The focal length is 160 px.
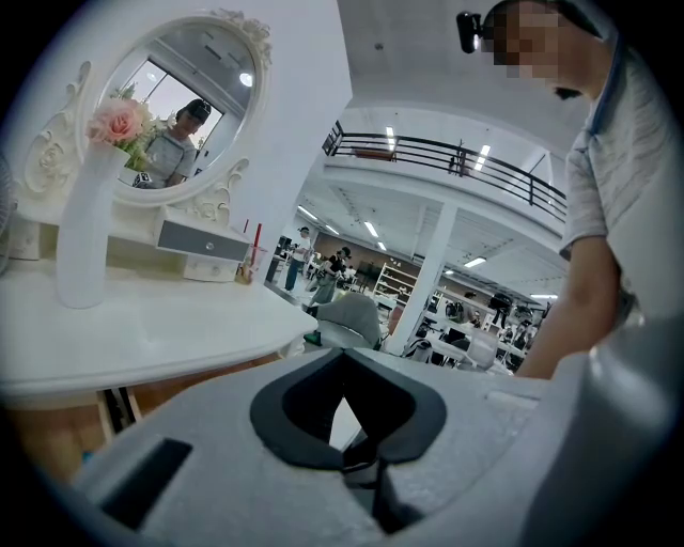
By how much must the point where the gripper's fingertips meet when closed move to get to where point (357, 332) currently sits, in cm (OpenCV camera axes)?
(10.6, 42.4, 107.2)

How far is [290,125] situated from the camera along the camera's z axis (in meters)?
0.536

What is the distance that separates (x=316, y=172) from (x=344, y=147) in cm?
90.0

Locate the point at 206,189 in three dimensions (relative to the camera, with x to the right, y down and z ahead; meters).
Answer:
(-0.421, -0.251, 0.383)

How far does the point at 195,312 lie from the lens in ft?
0.853

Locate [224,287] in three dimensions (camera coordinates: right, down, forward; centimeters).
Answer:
(-35.8, 5.4, 42.8)

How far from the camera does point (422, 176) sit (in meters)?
2.136

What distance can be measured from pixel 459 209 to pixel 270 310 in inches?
106.95

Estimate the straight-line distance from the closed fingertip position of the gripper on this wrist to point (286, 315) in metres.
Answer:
0.396

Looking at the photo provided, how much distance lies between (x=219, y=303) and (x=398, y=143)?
370.5cm

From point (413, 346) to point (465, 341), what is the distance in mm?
917

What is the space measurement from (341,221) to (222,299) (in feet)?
13.644

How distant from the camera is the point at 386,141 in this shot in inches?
107.37

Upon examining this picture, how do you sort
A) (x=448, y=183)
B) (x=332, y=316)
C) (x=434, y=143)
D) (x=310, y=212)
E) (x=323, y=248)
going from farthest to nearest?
(x=323, y=248) → (x=310, y=212) → (x=434, y=143) → (x=448, y=183) → (x=332, y=316)

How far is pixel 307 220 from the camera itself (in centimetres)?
433.4

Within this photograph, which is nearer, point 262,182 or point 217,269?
point 217,269

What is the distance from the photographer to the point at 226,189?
0.440 m

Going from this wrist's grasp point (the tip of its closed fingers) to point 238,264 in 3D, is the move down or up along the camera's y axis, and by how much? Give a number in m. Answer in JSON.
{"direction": "up", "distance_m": 0.074}

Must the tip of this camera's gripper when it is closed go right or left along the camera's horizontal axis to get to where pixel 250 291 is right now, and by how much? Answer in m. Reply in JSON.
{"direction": "left", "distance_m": 0.316}

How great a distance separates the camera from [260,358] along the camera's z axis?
295 millimetres

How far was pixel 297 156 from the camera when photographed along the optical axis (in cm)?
66.7

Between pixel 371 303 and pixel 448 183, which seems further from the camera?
pixel 448 183

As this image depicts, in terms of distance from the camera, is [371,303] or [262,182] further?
[371,303]

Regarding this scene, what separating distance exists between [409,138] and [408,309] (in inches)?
124.65

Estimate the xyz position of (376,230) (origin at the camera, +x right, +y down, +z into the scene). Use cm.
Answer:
(91.3, -107.6, 420.2)

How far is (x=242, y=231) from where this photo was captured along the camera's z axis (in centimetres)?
57.1

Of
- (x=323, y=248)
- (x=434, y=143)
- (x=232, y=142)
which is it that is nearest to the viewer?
(x=232, y=142)
